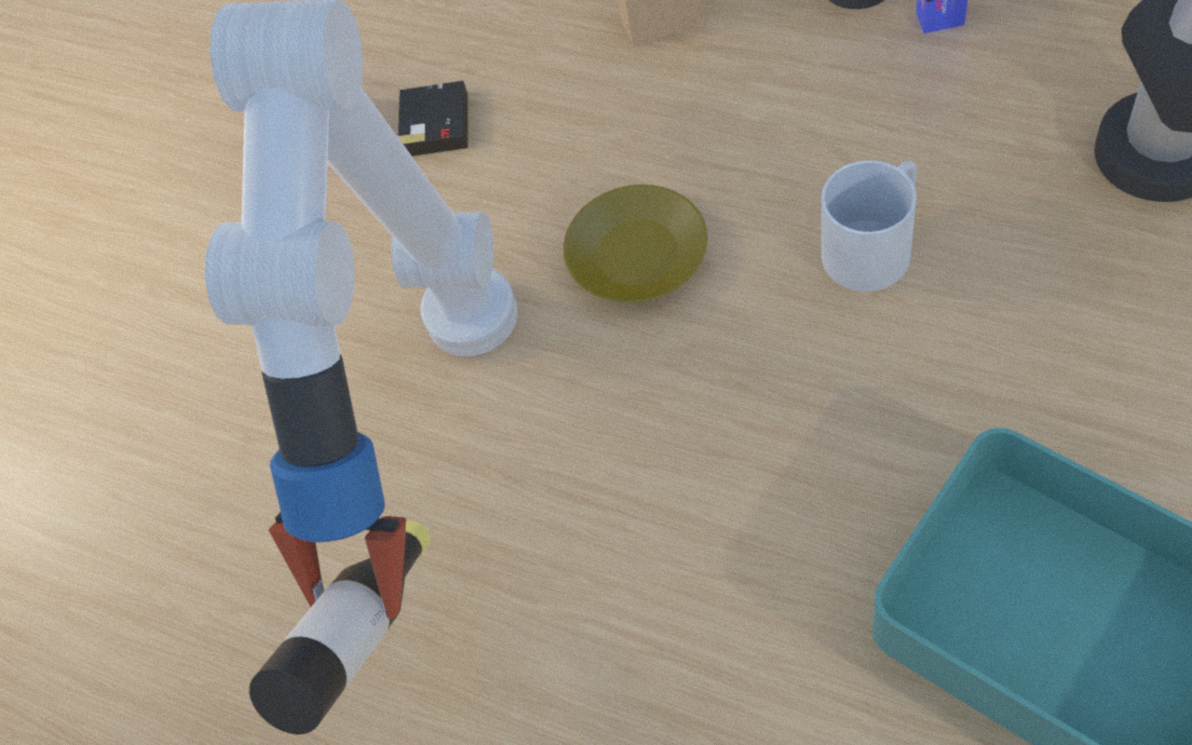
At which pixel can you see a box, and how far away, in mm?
(434, 118), 1493 mm

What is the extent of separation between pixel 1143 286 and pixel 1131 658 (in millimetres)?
385

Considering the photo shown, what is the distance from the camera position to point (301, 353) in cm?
92.0

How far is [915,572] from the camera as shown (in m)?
1.151

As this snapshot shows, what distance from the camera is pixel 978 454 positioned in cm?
115.1

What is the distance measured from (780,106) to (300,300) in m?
0.746

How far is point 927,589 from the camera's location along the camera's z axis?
1.141 metres

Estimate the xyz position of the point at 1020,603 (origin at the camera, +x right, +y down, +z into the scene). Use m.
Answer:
(0.372, 0.203, 1.122)

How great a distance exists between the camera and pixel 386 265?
1.423 m

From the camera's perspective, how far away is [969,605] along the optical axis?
1.128 meters

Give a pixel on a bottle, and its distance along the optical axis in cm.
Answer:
[328,645], 96.6 cm

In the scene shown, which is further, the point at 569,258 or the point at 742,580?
the point at 569,258

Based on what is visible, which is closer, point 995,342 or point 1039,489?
point 1039,489

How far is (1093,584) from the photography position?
3.678 ft

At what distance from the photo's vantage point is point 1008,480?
1.182 metres

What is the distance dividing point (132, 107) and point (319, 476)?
86.7 centimetres

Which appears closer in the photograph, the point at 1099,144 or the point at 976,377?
the point at 976,377

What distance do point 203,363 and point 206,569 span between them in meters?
0.245

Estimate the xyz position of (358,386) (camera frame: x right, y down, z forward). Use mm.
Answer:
(-250, 14, 1348)
